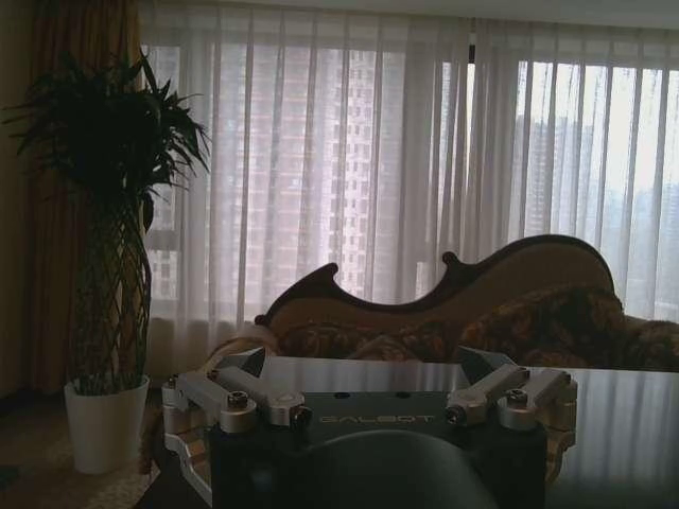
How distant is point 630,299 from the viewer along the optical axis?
2.57m

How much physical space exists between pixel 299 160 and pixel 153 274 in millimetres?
1111

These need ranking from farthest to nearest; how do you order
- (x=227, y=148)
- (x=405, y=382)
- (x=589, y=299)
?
(x=227, y=148), (x=589, y=299), (x=405, y=382)

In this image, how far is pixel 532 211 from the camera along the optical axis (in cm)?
256.5

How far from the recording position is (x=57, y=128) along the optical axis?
1.61 m

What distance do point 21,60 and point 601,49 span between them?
3.31 meters

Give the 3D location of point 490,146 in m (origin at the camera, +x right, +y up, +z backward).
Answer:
(0.915, 0.693, -2.539)

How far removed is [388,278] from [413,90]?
1.13m

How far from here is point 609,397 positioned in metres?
0.59

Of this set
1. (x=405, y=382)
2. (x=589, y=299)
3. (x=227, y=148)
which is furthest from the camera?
(x=227, y=148)

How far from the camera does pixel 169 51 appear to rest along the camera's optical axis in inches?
95.78

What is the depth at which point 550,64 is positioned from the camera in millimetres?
2531

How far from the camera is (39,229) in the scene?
2.27m

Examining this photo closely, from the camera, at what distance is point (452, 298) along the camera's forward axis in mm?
1941

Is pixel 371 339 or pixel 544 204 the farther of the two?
pixel 544 204

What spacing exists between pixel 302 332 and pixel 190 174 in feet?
4.43

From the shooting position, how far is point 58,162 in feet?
5.52

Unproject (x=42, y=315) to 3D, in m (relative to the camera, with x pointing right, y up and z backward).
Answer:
(-1.639, -0.303, -2.289)

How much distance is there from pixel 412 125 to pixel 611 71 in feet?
4.21

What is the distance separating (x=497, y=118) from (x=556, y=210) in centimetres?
67.6

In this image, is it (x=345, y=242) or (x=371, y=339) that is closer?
(x=371, y=339)

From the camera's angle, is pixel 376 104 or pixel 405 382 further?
pixel 376 104

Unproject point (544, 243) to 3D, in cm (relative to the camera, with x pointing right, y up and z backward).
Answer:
(93.7, 7.9, -191.1)
